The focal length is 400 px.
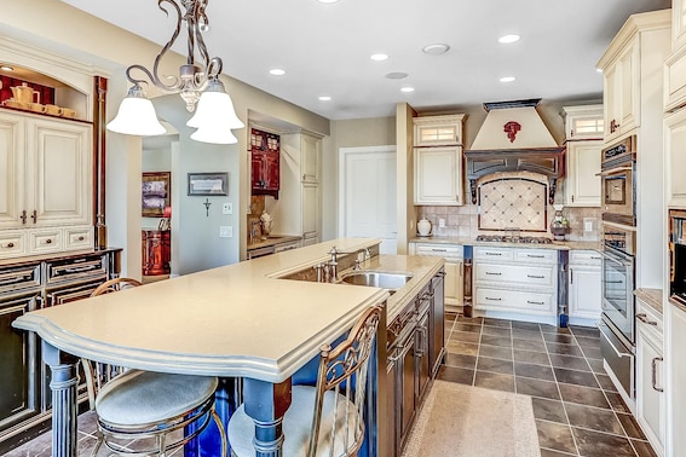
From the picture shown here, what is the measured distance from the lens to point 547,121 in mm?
4984

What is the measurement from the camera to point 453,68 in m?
3.62

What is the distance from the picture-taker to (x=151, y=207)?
7429 millimetres

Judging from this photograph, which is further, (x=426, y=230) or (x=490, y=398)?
(x=426, y=230)

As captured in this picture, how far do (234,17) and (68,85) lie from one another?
4.24 ft

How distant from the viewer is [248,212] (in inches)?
173

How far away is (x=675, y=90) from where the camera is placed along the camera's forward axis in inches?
65.3

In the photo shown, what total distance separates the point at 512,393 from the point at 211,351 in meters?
2.63

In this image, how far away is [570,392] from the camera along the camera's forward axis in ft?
9.75

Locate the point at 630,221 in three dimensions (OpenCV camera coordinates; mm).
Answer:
(1750, -42, 2403)

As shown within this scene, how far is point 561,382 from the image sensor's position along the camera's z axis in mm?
3134

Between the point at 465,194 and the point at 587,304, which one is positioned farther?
the point at 465,194

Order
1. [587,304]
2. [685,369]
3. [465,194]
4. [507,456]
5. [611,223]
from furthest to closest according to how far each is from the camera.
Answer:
1. [465,194]
2. [587,304]
3. [611,223]
4. [507,456]
5. [685,369]

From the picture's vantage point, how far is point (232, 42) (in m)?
3.05

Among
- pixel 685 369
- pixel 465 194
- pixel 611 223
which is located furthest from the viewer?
pixel 465 194

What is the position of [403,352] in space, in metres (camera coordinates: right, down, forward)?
(0.31, 0.63, 2.04)

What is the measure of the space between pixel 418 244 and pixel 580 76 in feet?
8.22

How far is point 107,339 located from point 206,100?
3.72ft

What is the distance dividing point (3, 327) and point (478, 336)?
3.88m

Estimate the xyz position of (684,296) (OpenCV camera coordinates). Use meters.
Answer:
(1.39, 0.28, 1.62)

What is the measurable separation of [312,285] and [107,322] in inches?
32.4

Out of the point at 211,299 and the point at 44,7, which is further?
the point at 44,7

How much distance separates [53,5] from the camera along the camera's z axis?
2.43 metres
